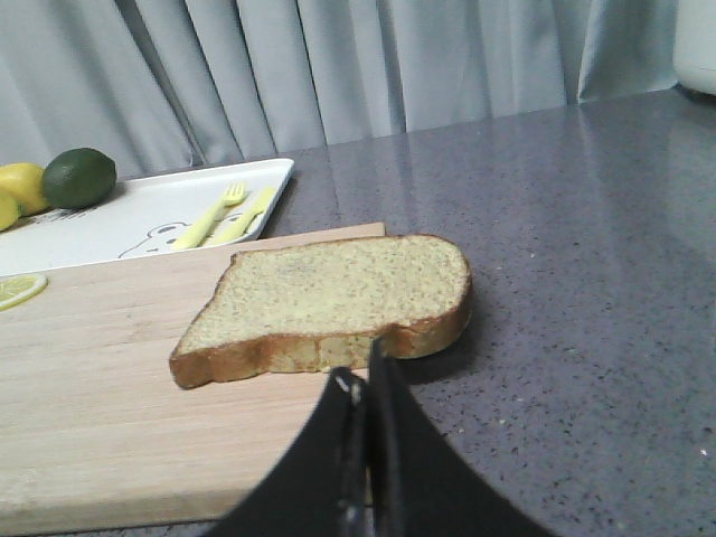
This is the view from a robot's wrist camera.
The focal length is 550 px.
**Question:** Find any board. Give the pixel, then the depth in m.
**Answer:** (102,392), 0.270 m

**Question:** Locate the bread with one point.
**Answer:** (337,295)

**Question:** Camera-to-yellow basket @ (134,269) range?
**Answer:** yellow basket not found

